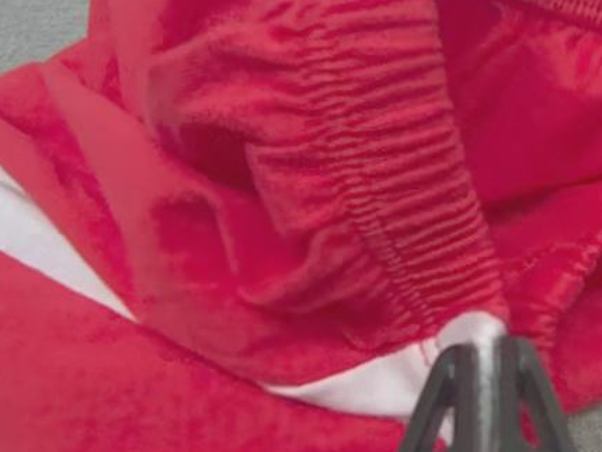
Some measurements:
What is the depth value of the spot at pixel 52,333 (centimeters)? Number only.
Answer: 12.6
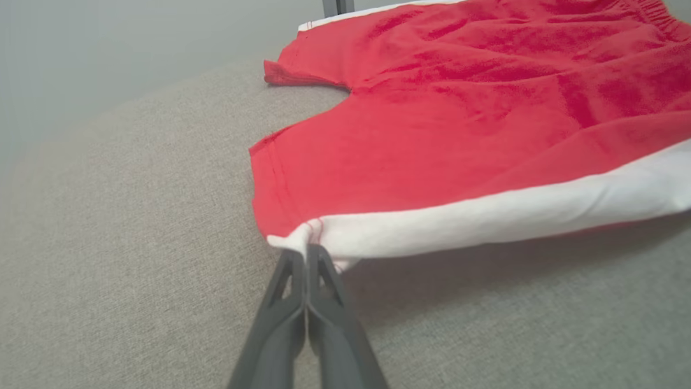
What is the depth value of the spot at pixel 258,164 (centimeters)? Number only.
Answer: 22.0
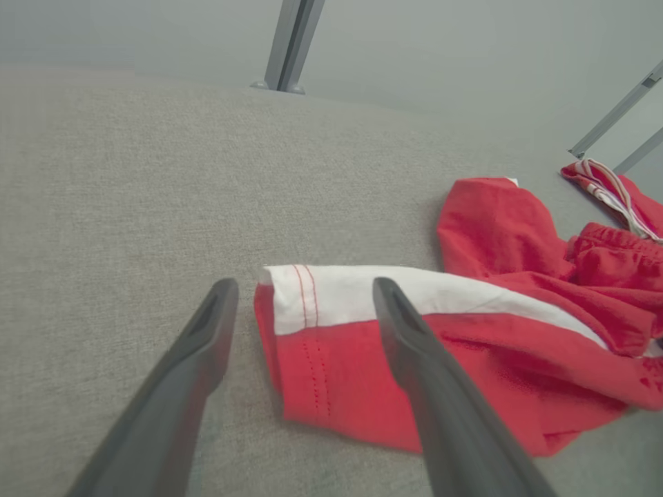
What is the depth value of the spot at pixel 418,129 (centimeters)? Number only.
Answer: 39.1
